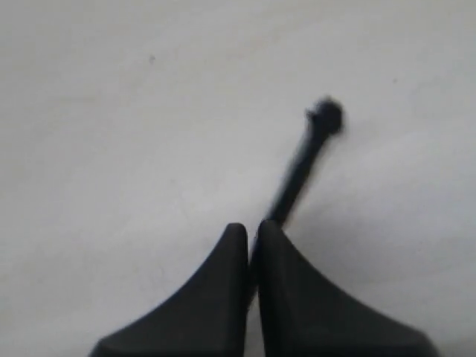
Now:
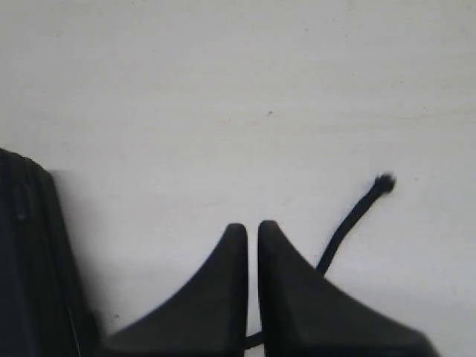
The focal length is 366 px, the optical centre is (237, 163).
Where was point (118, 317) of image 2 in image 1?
out of view
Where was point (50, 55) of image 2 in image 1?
out of view
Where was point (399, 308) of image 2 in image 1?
[421, 300]
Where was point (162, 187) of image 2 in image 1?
[27, 233]
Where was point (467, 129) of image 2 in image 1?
out of view
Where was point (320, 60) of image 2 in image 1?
out of view
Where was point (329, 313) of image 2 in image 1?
on the gripper
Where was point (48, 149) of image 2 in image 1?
out of view
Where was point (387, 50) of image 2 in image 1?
out of view
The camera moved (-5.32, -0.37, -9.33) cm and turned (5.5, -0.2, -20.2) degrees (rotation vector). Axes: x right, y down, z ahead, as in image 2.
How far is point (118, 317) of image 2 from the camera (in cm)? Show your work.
In image 1: out of view, so can't triangulate
Depth ~ 24.2 cm
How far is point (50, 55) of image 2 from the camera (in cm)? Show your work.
In image 1: out of view, so can't triangulate
Depth ~ 32.7 cm
